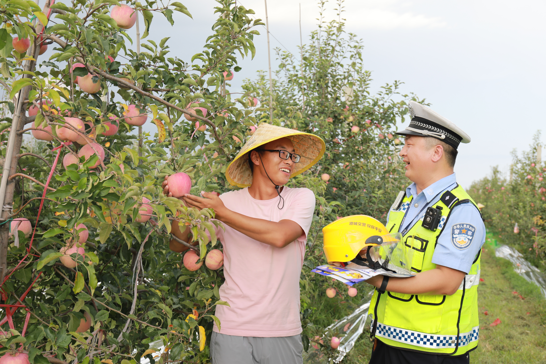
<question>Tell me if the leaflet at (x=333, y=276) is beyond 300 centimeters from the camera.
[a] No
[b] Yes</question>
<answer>[a]</answer>
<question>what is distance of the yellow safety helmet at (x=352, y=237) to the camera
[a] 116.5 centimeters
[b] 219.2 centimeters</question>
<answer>[b]</answer>
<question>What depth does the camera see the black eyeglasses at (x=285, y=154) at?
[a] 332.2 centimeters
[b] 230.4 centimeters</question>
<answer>[b]</answer>
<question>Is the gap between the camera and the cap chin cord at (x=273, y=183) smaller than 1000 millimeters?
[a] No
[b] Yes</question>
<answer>[a]</answer>
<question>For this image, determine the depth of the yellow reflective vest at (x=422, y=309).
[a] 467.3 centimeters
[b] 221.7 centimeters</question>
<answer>[b]</answer>
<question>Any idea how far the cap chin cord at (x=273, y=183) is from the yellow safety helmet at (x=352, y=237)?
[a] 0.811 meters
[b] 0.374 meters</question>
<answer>[b]</answer>
